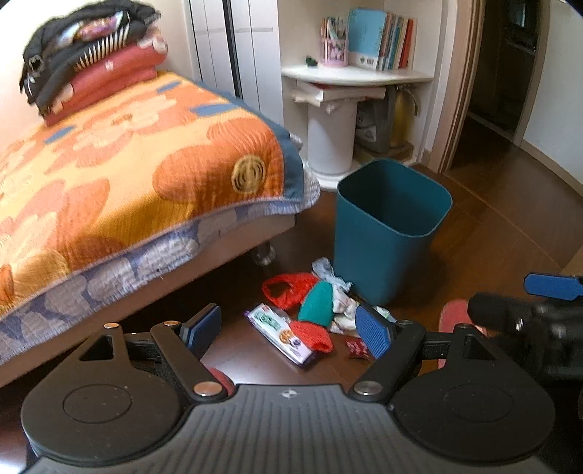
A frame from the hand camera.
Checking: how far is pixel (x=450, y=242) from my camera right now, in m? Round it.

~0.78 meters.

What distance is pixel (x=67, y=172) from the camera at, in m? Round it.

~0.46 meters.

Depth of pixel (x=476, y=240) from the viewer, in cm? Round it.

~78 centimeters.

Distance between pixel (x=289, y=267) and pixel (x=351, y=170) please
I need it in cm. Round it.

~50 centimeters.

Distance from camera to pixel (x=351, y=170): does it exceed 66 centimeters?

Yes.

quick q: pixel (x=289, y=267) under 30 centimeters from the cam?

No.

